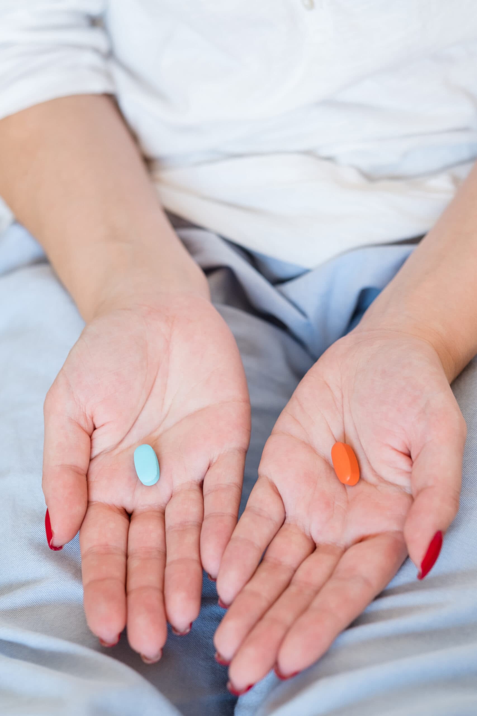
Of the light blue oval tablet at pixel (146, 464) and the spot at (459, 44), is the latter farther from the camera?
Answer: yes
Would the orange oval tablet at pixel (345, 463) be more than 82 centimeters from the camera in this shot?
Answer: no
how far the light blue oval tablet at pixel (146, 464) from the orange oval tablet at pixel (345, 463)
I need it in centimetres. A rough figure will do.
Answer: 9
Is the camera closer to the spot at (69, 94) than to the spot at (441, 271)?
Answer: no
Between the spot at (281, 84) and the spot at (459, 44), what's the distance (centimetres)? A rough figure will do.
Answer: 9
